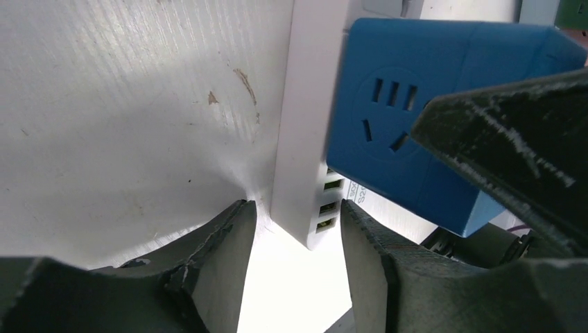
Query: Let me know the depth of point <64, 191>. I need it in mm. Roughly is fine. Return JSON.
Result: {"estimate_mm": 107}
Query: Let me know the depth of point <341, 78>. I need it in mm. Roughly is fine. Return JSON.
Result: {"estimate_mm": 120}
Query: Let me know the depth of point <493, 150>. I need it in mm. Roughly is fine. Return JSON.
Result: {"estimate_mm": 75}
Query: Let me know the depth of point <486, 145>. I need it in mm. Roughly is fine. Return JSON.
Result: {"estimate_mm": 76}
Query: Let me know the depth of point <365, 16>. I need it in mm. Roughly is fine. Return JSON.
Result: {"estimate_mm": 117}
